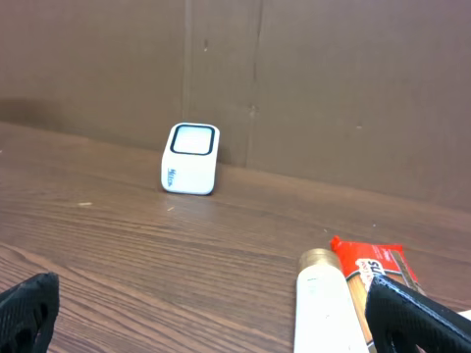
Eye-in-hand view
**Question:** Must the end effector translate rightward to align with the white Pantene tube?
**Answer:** Yes.

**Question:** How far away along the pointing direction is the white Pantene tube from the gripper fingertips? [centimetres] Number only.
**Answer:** 11

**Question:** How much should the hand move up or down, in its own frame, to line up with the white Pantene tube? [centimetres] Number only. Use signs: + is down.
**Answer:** 15

